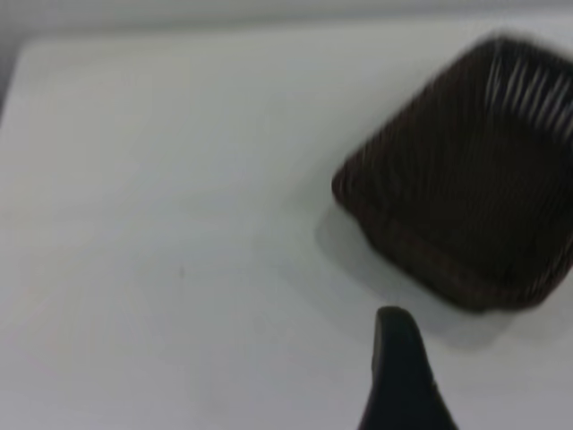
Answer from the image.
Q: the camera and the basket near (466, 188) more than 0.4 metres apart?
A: Yep
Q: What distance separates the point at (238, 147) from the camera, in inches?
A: 24.0 inches
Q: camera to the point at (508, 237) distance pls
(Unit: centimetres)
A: 52.2 centimetres
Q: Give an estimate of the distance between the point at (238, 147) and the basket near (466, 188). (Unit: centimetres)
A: 24.5 centimetres
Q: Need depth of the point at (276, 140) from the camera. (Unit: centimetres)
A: 61.4 centimetres
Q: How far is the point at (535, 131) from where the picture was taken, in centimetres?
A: 57.8 centimetres
